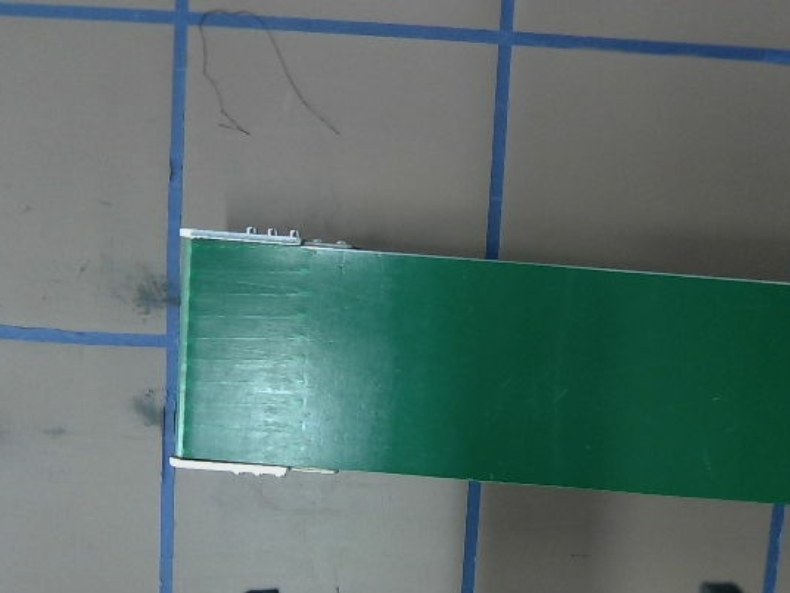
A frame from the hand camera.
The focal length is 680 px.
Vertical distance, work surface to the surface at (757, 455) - 6.8 cm.
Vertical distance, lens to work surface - 52.6 cm.
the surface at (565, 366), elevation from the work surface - 6.8 cm.
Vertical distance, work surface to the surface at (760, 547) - 0.0 cm.
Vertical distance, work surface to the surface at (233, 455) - 7.0 cm.
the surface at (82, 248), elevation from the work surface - 0.0 cm.
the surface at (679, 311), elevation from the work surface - 6.7 cm.
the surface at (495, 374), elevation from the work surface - 6.8 cm.
